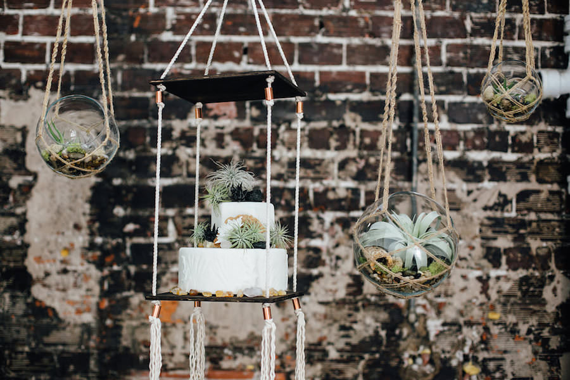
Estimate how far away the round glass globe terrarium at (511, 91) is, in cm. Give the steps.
Edge pixels: (512, 60), (512, 122)
Real span ≈ 15.6 cm
Span in the image = 122 - 60 = 62 px
Focal length ≈ 510 px
Depth = focal length * real span / span in the image = 510 * 15.6 / 62 = 128.3 cm
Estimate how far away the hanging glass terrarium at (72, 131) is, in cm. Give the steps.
Edge pixels: (35, 138), (119, 137)
Real span ≈ 19.6 cm
Span in the image = sqrt((119 - 35)^2 + (138 - 137)^2) = 84 px
Depth = focal length * real span / span in the image = 510 * 19.6 / 84 = 119.0 cm
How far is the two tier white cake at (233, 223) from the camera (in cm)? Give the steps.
Edge pixels: (230, 162), (230, 297)
Real span ≈ 28.4 cm
Span in the image = 297 - 162 = 135 px
Depth = focal length * real span / span in the image = 510 * 28.4 / 135 = 107.3 cm
